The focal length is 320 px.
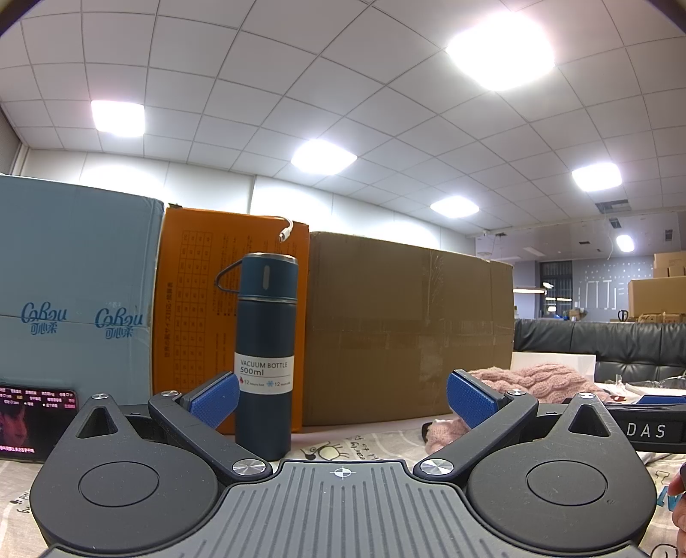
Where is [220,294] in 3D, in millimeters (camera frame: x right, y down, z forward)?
(-148, -3, 364)

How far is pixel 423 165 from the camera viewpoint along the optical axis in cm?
335.2

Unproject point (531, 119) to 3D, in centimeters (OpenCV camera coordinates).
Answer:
(160.3, -151.5, 209.9)

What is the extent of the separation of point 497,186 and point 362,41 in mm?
2729

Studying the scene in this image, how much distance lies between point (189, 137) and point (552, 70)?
3.352 metres

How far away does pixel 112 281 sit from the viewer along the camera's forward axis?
25.6cm

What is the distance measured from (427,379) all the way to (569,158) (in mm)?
3377

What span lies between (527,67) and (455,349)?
208.6cm

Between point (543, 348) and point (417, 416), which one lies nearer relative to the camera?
point (417, 416)

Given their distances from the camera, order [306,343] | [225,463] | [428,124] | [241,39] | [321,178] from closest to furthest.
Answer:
[225,463] → [306,343] → [241,39] → [428,124] → [321,178]

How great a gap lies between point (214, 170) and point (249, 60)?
6.793 feet

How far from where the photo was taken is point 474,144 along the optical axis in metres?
2.725

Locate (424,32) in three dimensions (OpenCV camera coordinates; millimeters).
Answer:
(495, -1628, 1435)

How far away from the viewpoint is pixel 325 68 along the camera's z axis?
1.880 meters

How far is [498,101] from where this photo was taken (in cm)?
199.3

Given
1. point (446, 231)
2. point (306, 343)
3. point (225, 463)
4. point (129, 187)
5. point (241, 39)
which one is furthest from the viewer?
point (446, 231)

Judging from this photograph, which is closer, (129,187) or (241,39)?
(241,39)

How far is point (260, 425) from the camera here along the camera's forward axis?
0.303 meters

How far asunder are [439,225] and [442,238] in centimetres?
21.8

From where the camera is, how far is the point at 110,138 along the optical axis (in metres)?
2.507

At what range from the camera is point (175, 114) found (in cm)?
233.5

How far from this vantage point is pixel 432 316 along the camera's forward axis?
48.8cm

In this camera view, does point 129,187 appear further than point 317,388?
Yes
